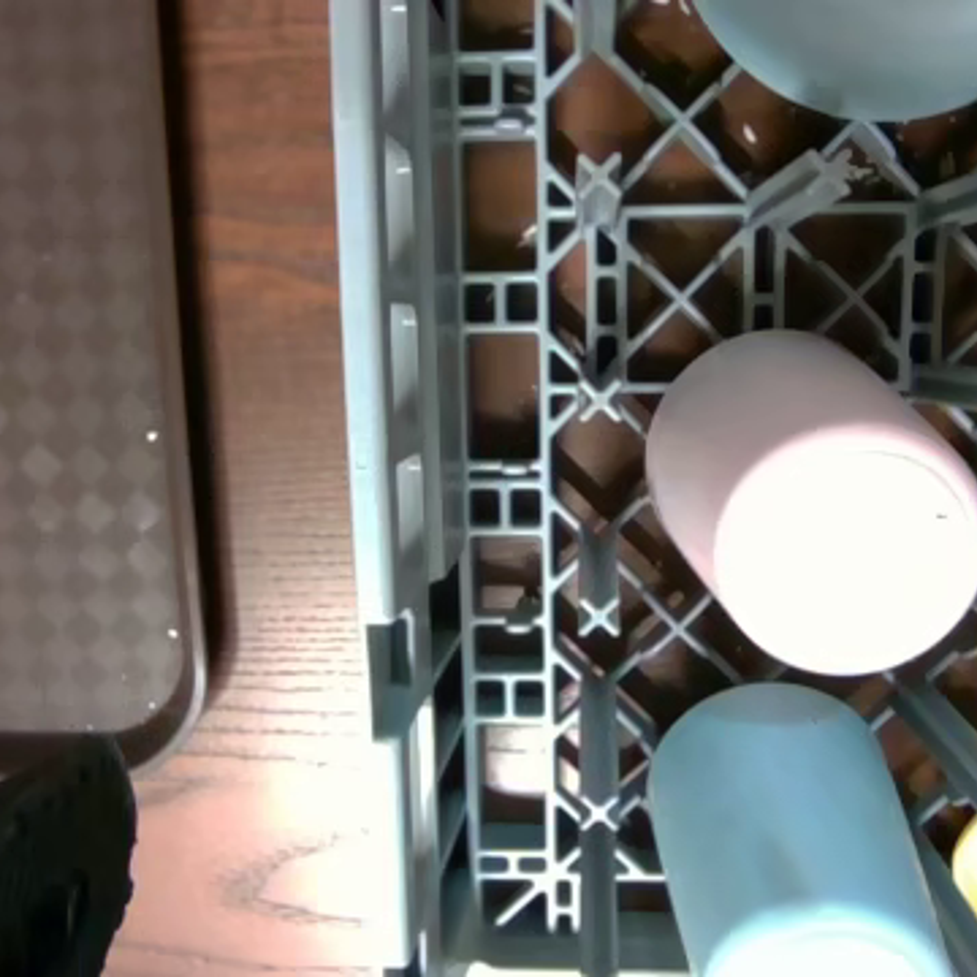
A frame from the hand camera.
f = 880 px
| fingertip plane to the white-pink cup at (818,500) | 8.9 cm. |
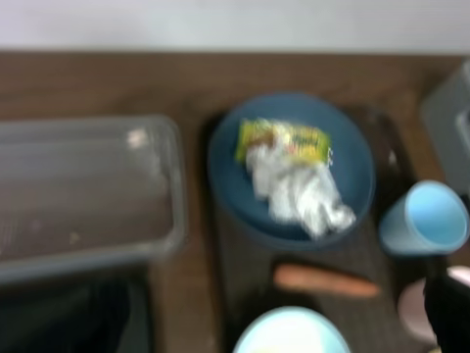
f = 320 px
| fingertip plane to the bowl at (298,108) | 35.6 cm. |
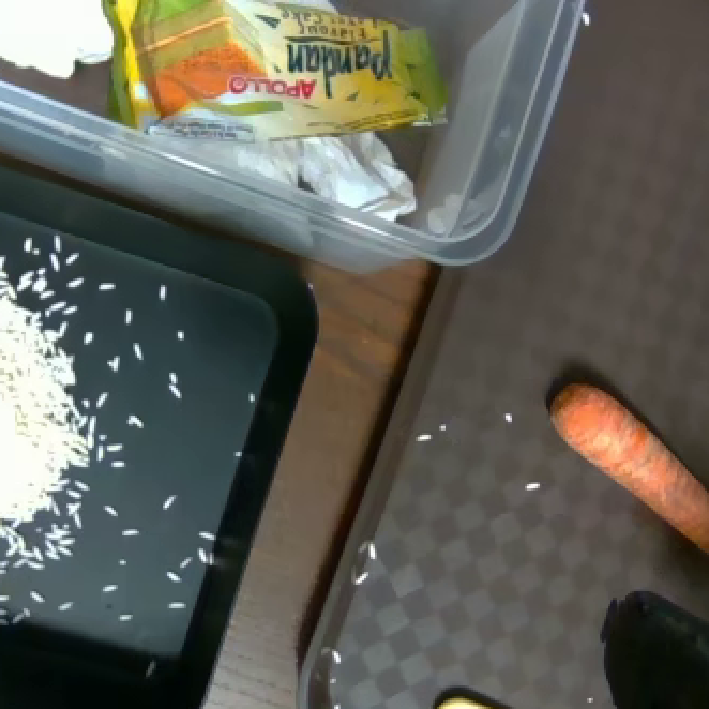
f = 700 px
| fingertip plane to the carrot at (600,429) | 19.2 cm. |
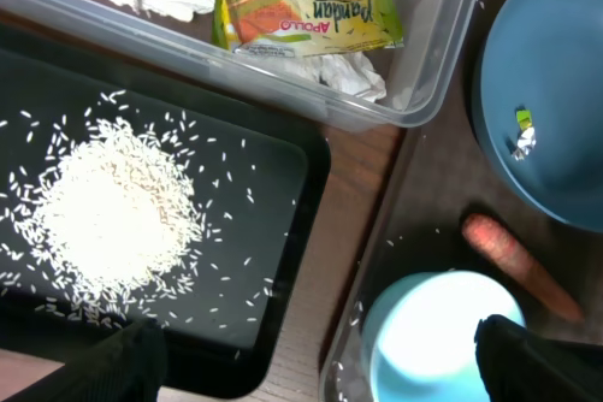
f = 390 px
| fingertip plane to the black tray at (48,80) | 20.6 cm. |
